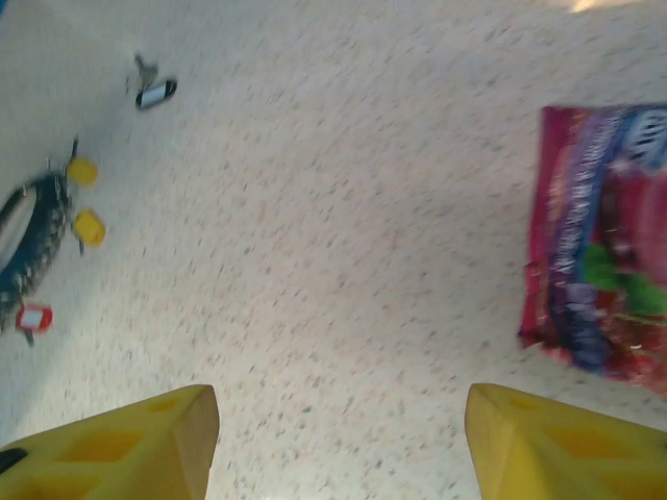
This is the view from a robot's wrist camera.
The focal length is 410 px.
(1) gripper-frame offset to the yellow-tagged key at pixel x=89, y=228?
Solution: left: 22.5 cm, down: 6.9 cm and forward: 27.0 cm
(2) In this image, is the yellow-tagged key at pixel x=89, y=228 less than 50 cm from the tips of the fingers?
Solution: yes
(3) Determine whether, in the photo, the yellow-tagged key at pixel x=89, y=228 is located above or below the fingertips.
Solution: above
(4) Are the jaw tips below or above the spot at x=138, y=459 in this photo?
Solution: above
